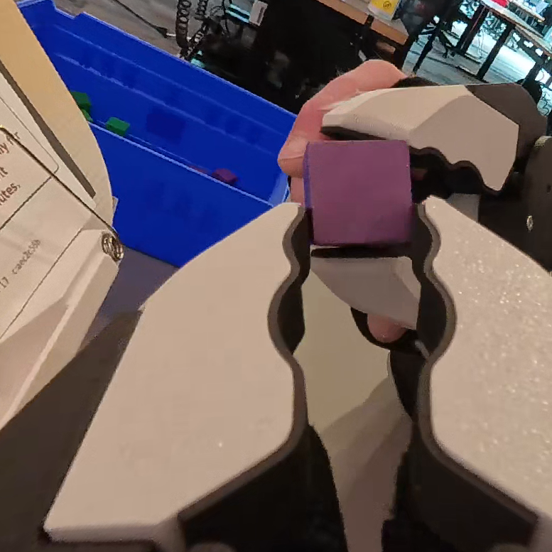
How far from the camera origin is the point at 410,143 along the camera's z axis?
147 mm

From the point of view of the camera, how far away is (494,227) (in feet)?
0.683

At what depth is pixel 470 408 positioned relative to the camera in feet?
0.240

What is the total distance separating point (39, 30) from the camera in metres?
0.609

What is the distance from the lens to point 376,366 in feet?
1.712

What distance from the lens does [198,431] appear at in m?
0.076

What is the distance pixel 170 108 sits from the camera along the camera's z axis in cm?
63.7

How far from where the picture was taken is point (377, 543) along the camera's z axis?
0.385m

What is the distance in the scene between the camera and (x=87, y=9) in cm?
292.0
